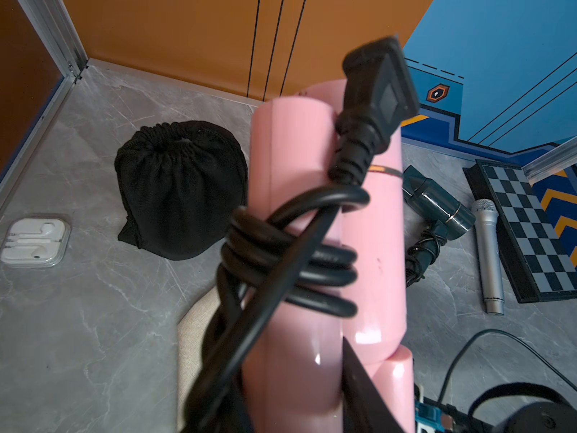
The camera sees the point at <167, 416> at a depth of 12 in.
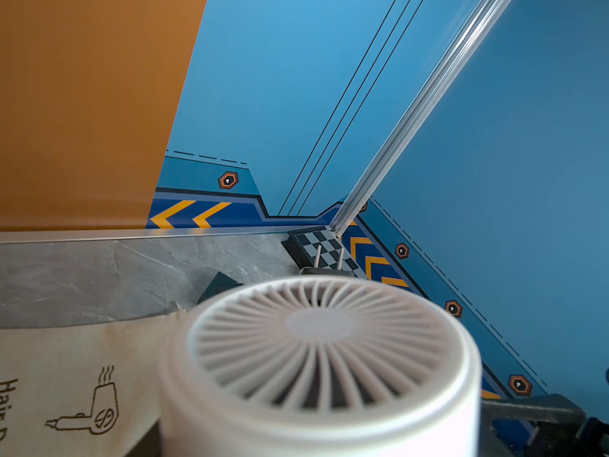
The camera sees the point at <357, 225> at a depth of 37 in.
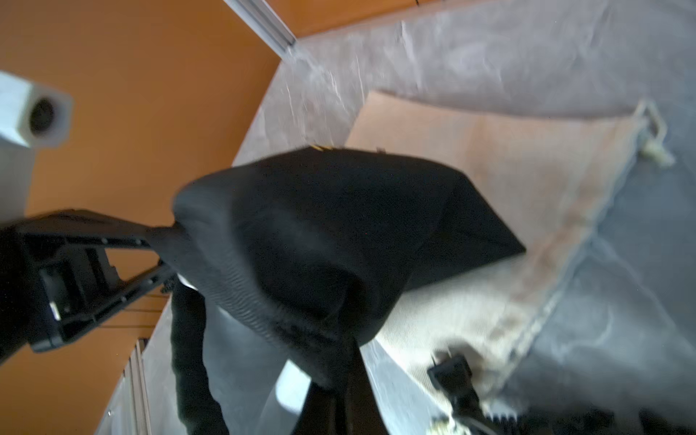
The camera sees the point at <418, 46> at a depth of 12 in.
